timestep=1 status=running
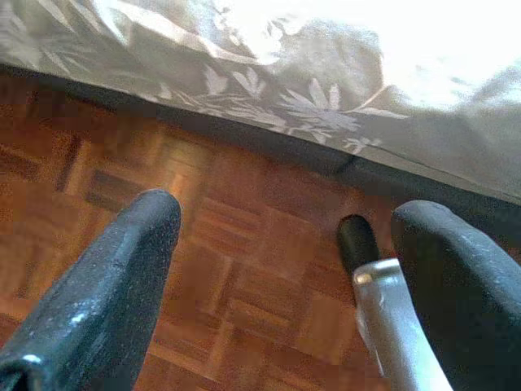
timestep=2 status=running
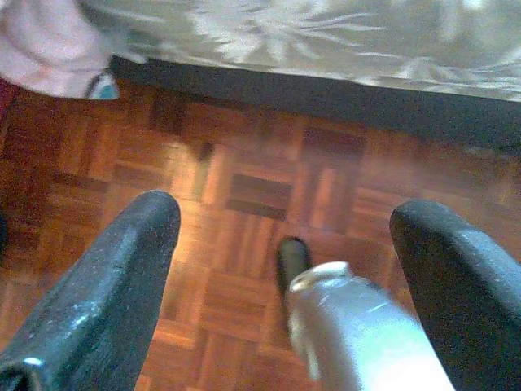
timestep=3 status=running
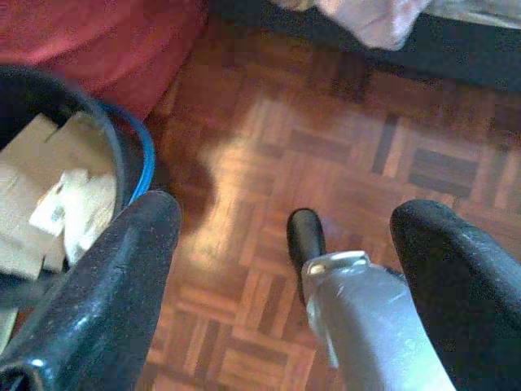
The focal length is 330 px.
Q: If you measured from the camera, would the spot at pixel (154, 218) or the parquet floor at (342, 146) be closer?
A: spot at pixel (154, 218)
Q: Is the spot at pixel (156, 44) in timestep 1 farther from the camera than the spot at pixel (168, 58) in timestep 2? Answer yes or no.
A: No.
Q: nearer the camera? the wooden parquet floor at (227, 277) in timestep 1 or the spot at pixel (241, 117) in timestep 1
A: spot at pixel (241, 117) in timestep 1
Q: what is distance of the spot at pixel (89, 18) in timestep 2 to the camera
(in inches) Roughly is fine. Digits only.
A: 14
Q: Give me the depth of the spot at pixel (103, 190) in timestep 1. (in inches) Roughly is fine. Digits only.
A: 29
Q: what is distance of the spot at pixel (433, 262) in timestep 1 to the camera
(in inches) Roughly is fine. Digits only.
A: 3
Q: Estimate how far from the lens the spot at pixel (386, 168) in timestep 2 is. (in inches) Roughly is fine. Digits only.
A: 26
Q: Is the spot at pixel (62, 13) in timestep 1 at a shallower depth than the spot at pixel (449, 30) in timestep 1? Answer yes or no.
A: No.
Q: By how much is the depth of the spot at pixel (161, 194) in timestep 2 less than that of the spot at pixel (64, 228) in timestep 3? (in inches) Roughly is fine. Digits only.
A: 18
